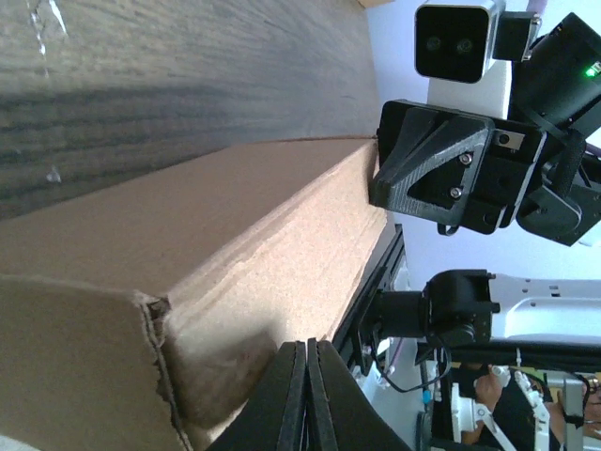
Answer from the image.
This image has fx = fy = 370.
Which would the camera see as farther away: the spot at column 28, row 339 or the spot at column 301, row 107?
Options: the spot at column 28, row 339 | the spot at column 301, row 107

the spot at column 301, row 107

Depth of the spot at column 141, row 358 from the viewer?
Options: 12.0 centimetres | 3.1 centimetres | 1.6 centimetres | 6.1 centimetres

6.1 centimetres

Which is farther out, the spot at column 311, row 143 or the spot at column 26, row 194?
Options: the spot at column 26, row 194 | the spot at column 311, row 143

the spot at column 311, row 143

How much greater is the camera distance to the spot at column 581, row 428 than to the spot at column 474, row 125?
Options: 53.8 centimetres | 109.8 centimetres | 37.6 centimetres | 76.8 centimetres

53.8 centimetres

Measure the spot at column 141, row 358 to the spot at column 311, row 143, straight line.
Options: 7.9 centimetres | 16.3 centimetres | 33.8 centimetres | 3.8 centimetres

16.3 centimetres

